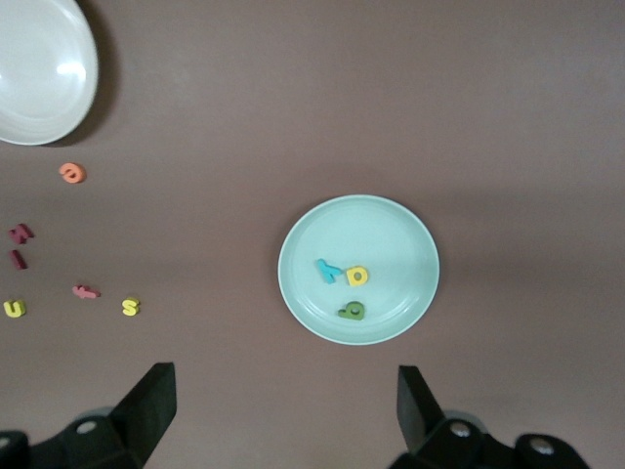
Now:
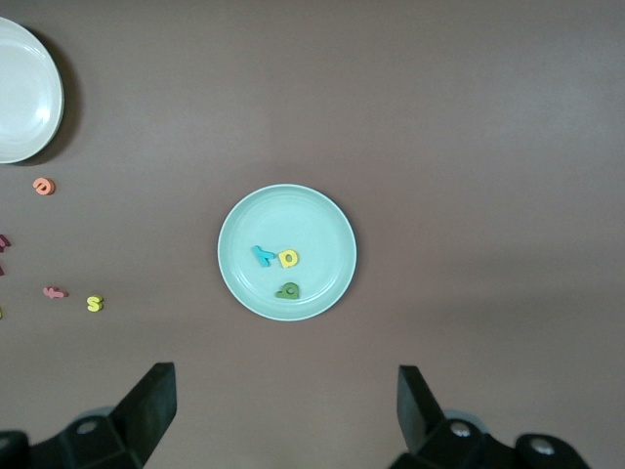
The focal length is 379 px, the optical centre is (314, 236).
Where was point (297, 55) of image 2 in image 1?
[393, 33]
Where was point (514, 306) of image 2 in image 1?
[605, 344]
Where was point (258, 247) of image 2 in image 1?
[322, 261]
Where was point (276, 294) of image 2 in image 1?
[339, 313]
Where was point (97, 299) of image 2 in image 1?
[133, 303]
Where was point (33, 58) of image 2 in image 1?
[60, 13]
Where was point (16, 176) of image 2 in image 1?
[39, 158]
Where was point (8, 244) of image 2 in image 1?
[31, 235]
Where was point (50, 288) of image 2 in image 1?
[80, 287]
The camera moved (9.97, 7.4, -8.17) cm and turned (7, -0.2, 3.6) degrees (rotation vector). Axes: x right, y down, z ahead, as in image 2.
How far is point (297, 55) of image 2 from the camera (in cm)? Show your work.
Match in image 1: (393, 33)
Lens distortion: small
With the camera's turn undone = (393, 33) rotated by (-7, 0.2, -3.6) degrees = (379, 85)
Parallax in x = 379 − 297 = 82 px
Pixels from centre = 379 − 314 = 65 px
Depth = (focal length × move right − pixels from centre × move ahead) ÷ parallax = (379 × 9.97 − 65 × (-8.17)) ÷ 82 = (3778.63 − (-531.05)) ÷ 82 = 4309.68 ÷ 82 = 52.6 cm
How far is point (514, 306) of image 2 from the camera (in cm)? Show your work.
Match in image 1: (605, 344)
Lens distortion: small
With the camera's turn undone = (605, 344) rotated by (-7, 0.2, -3.6) degrees = (627, 377)
Parallax in x = 627 − 514 = 113 px
Pixels from centre = 627 − 314 = 313 px
Depth = (focal length × move right − pixels from centre × move ahead) ÷ parallax = (379 × 9.97 − 313 × (-8.17)) ÷ 113 = (3778.63 − (-2557.21)) ÷ 113 = 6335.84 ÷ 113 = 56.1 cm
